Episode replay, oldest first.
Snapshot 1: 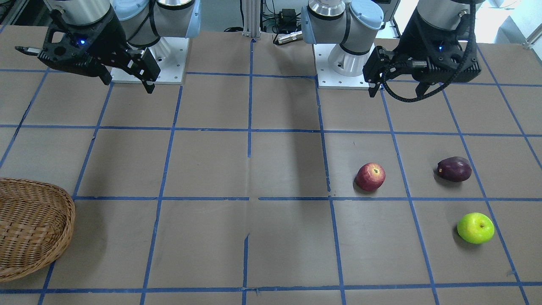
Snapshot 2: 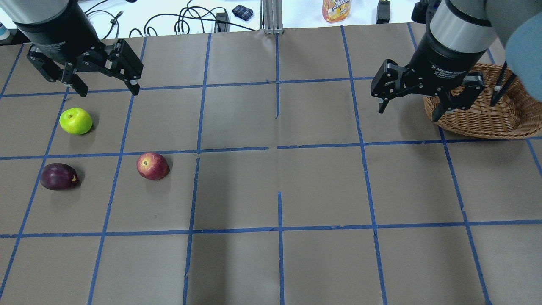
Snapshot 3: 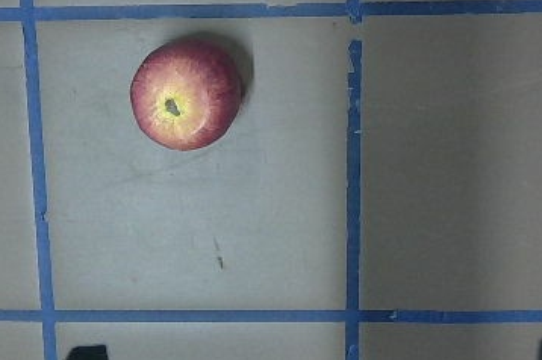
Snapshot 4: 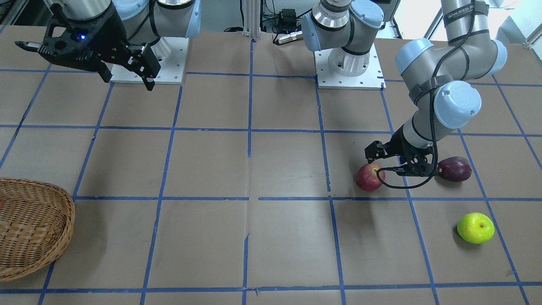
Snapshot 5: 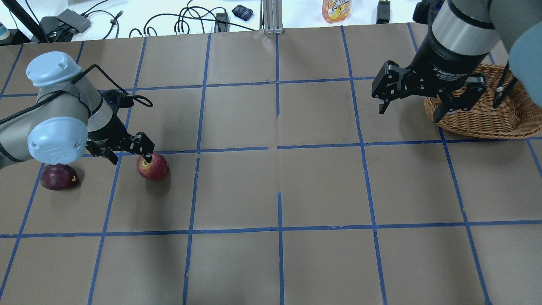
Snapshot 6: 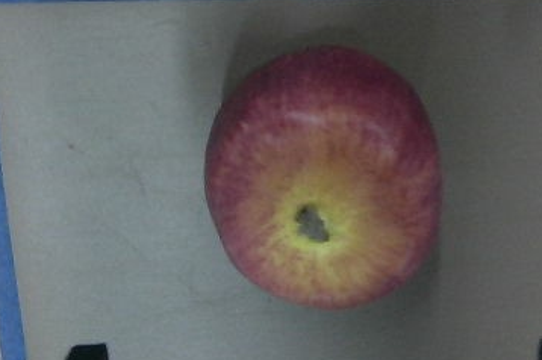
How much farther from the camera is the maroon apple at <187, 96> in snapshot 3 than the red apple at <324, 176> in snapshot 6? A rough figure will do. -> 27 cm
